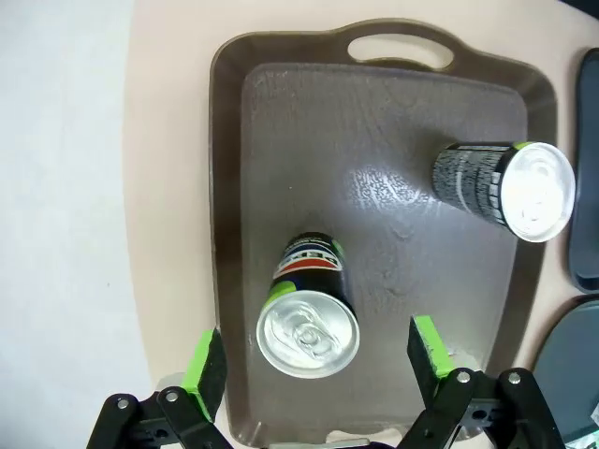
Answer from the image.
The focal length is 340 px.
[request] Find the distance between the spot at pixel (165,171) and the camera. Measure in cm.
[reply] 27.0 cm.
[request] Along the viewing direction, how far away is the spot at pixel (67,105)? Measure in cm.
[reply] 26.0 cm.
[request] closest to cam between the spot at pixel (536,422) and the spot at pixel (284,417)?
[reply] The spot at pixel (536,422).
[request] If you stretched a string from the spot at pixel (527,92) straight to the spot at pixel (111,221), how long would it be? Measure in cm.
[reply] 39.7 cm.
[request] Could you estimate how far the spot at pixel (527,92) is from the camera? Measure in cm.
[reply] 23.3 cm.
